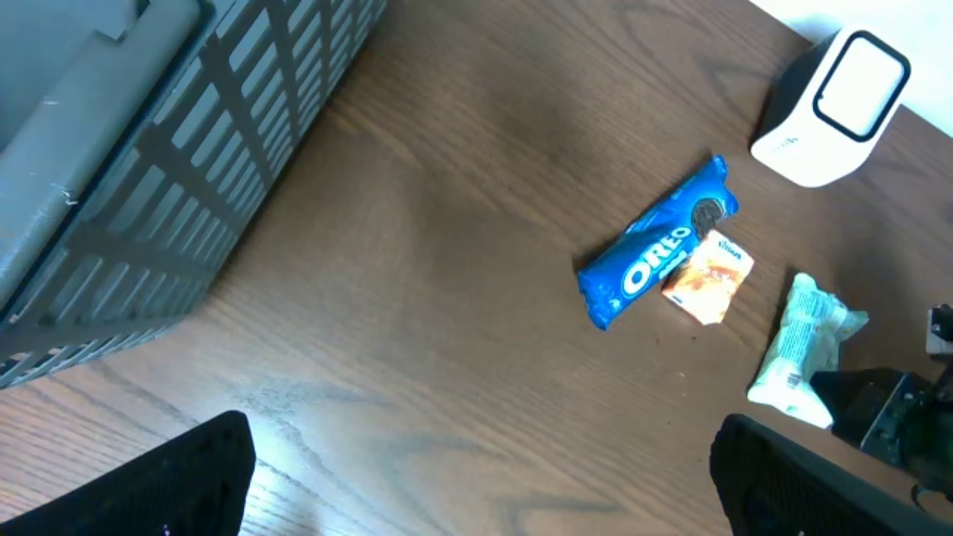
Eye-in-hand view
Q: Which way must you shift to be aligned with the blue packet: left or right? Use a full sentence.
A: From the hand's current position, the blue packet is to the right.
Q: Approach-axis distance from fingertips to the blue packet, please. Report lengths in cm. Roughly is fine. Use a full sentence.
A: The forward offset of the blue packet from the gripper's fingertips along the gripper's pointing direction is 31 cm.
